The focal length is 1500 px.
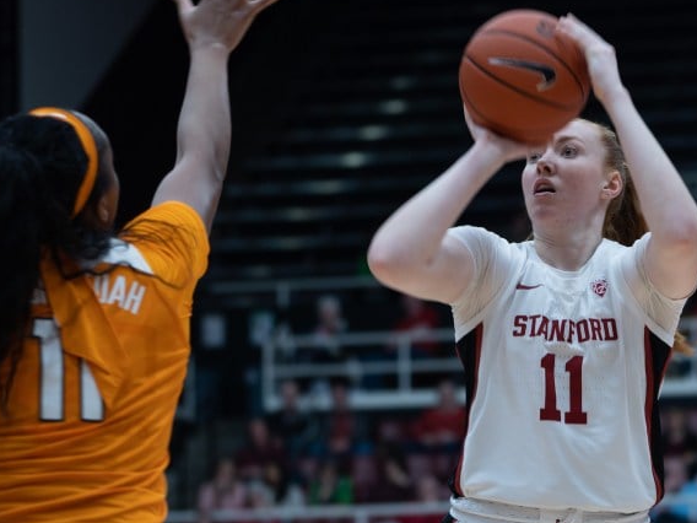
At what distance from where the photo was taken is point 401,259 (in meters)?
3.65

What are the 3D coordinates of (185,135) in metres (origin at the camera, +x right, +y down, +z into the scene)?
(-0.39, -0.30, 3.61)

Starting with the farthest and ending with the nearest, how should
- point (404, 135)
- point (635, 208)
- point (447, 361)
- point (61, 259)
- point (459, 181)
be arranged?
1. point (404, 135)
2. point (447, 361)
3. point (635, 208)
4. point (459, 181)
5. point (61, 259)

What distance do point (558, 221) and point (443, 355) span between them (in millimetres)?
12066

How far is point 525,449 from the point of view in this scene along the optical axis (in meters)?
4.03

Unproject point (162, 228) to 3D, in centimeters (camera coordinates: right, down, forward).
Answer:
(-40, -7, 325)

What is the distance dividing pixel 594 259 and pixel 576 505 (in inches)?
28.3

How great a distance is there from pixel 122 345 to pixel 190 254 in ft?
0.98

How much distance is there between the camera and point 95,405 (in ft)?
9.88

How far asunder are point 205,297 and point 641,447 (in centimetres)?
1431

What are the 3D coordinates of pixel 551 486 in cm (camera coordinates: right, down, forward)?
(54, 60, 397)

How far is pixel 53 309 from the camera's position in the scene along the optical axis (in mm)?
3028

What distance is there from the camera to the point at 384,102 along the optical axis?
2165cm

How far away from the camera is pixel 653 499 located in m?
4.10

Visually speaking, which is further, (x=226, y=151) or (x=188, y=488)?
(x=188, y=488)

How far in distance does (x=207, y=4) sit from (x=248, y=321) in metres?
12.7

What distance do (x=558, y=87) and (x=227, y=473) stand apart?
10.5m

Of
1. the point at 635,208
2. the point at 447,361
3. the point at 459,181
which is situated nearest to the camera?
the point at 459,181

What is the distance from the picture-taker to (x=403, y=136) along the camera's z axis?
20957 millimetres

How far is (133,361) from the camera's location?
10.1 feet

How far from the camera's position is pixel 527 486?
3995 mm

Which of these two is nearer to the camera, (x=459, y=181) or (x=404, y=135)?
(x=459, y=181)

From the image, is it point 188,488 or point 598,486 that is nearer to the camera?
point 598,486
